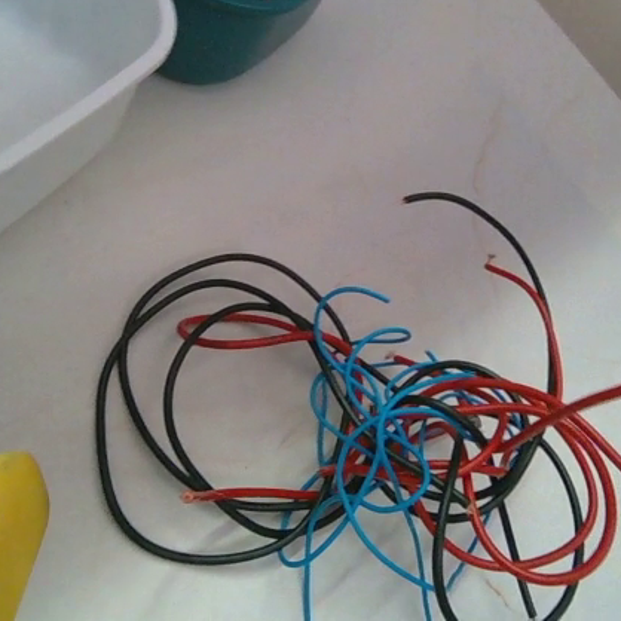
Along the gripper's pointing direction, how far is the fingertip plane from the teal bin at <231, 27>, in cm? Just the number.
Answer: 21.2
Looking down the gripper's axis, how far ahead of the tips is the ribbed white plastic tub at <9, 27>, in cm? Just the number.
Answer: 21.2
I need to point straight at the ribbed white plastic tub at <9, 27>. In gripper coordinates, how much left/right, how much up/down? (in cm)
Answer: left 14.7; up 5.5
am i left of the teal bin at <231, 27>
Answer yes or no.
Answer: no
